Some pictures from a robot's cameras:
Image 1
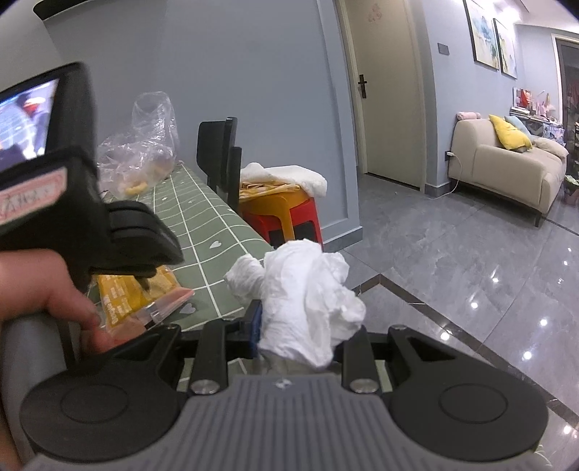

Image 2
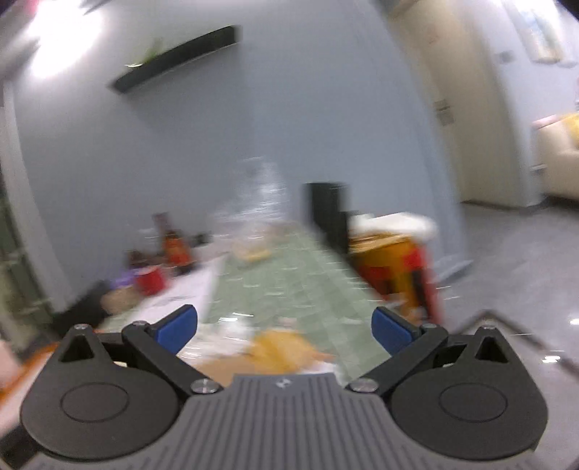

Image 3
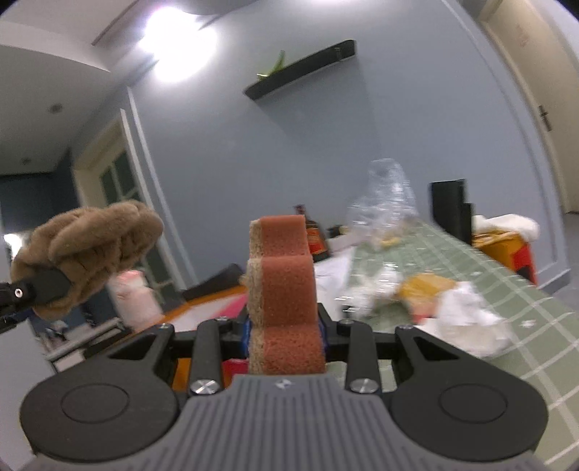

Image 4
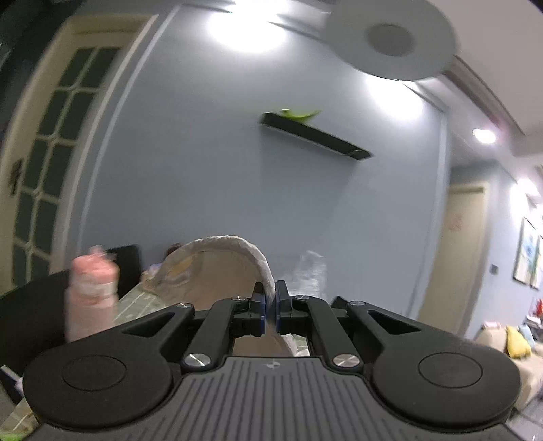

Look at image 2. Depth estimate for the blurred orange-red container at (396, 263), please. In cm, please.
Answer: 91.1 centimetres
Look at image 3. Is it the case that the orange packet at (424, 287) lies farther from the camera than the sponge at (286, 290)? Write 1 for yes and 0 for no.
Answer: 1
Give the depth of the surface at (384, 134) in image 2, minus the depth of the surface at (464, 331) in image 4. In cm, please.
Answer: -65.6 centimetres
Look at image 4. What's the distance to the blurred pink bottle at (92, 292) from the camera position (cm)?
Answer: 23.7 centimetres
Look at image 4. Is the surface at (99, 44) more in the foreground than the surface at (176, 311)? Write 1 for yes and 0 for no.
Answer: 0
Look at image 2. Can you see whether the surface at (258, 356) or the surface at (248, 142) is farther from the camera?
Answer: the surface at (248, 142)
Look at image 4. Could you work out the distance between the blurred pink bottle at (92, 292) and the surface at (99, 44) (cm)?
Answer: 177.5 centimetres
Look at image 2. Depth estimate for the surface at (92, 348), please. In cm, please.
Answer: 6.5 centimetres
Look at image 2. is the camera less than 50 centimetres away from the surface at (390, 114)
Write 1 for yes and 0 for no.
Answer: 0
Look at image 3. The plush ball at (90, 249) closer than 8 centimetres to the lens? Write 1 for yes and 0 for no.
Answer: 0
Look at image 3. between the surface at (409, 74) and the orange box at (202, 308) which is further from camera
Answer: the surface at (409, 74)
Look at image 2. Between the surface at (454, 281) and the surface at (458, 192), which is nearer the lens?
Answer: the surface at (454, 281)
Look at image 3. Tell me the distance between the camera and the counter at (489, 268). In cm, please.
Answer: 35.3 centimetres
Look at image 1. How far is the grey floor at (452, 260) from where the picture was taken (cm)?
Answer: 132.4 centimetres
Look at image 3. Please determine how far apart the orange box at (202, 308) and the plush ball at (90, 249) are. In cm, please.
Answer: 48.1 centimetres
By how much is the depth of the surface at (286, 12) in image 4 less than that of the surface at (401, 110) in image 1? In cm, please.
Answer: 86.6 centimetres
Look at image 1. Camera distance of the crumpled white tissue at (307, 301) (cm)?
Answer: 9.6 centimetres
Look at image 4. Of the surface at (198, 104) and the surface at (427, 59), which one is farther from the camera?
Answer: the surface at (198, 104)
